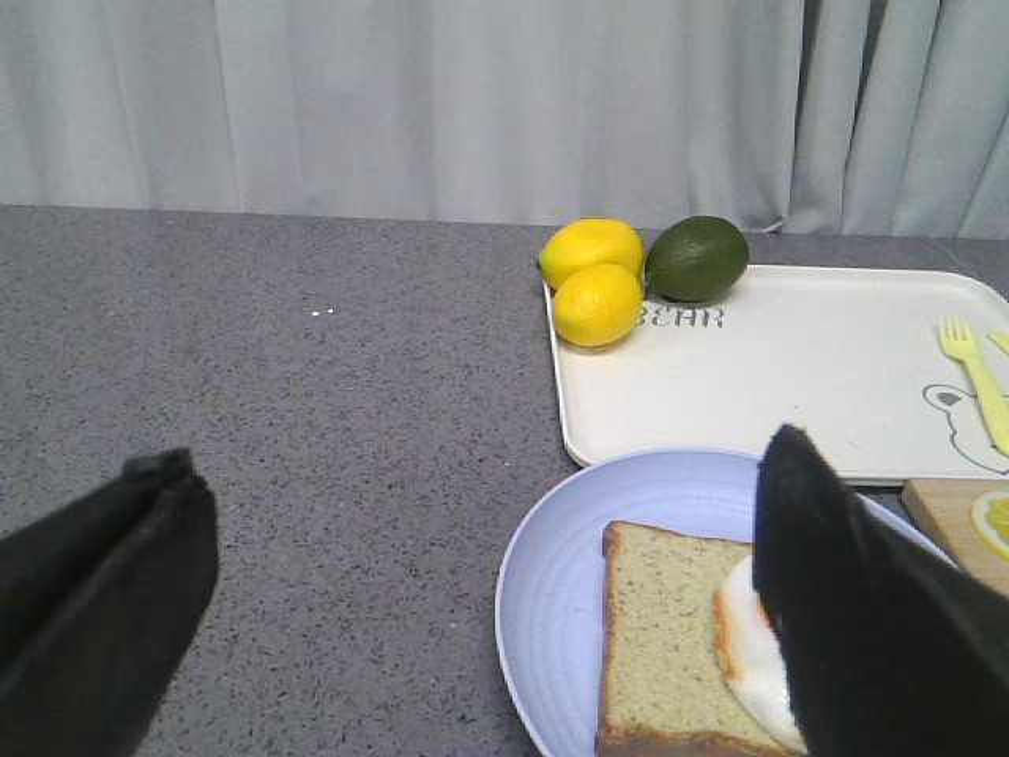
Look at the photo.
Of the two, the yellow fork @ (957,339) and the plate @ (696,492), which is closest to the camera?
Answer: the plate
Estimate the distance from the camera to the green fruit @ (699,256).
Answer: roughly 59.6cm
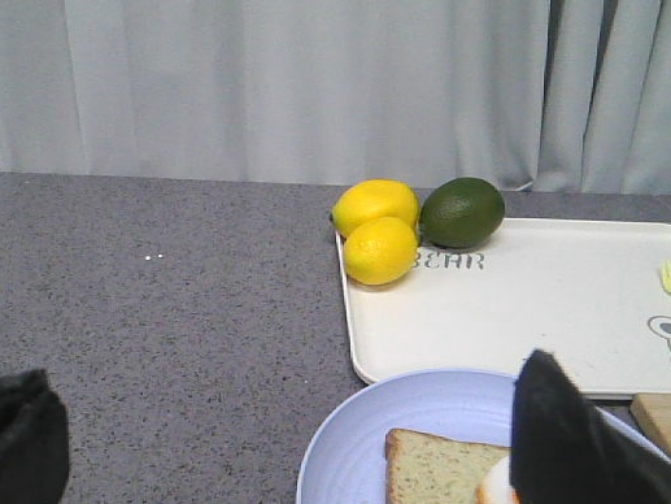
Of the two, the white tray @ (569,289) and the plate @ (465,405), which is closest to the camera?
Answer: the plate
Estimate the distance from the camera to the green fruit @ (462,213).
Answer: roughly 59.5cm
